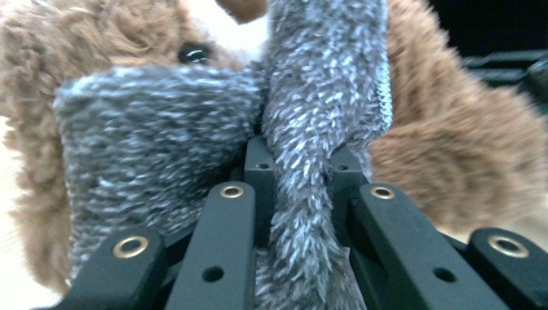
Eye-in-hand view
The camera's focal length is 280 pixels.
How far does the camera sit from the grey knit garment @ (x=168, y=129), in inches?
About 3.6 in from the camera.
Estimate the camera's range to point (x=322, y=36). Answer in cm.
Its depth is about 9.8 cm.
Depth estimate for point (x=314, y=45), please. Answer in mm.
97 mm, roughly.
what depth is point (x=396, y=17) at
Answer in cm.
It's about 16.1 cm away.
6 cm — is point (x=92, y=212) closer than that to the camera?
no
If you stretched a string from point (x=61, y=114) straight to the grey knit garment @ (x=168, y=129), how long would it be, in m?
0.033 m or so.
